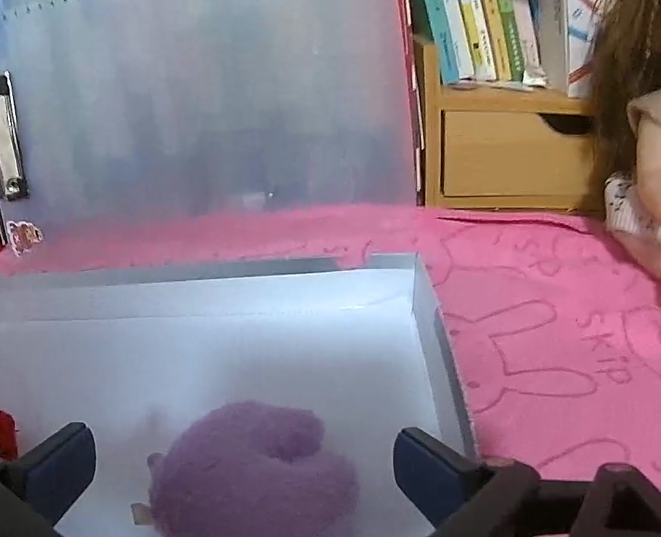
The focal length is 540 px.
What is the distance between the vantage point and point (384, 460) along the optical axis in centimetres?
21.0

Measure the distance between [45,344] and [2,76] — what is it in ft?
0.681

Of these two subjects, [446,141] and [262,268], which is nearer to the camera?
[262,268]

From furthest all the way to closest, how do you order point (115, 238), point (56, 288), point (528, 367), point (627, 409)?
1. point (115, 238)
2. point (56, 288)
3. point (528, 367)
4. point (627, 409)

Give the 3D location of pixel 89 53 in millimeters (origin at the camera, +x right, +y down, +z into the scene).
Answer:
(-168, -160, 341)

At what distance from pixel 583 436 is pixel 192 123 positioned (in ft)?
1.044

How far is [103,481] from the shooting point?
0.198 metres

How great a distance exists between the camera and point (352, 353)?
0.268 m

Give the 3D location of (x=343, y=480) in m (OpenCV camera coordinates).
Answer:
(0.006, 0.068, 0.166)

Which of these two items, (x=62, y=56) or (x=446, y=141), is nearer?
(x=62, y=56)

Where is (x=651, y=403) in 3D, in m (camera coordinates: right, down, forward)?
(0.163, 0.063, 0.228)

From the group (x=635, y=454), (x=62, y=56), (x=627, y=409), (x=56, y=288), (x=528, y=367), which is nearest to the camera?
(x=635, y=454)

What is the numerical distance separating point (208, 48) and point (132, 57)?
56 millimetres

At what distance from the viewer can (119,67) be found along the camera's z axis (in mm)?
349

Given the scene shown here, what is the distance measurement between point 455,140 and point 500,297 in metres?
0.145

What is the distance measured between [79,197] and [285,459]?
292mm

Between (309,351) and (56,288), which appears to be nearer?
(309,351)

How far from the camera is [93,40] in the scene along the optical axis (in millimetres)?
338

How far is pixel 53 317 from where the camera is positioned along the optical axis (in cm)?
29.8

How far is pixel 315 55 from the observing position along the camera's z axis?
35.8cm

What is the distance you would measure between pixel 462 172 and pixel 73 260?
0.303 m

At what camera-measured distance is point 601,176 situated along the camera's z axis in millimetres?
397

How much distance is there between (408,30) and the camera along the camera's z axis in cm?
35.8
